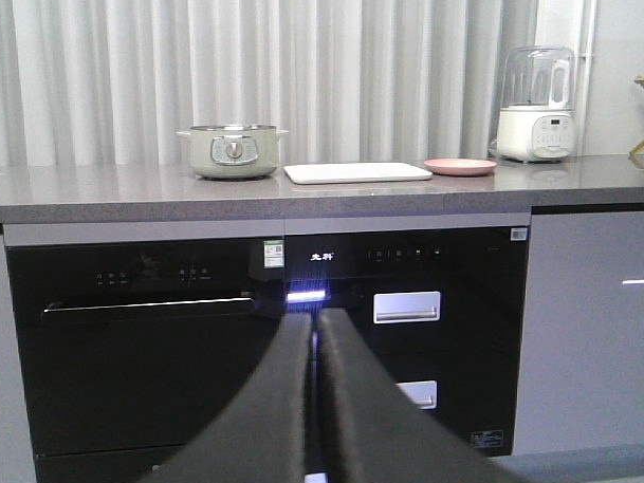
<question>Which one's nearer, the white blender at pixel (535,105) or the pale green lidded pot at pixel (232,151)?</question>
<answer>pale green lidded pot</answer>
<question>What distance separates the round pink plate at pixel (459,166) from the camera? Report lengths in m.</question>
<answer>1.47</answer>
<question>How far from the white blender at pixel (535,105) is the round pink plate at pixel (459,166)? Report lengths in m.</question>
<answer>0.45</answer>
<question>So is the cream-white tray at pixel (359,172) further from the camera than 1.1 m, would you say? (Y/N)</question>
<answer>Y</answer>
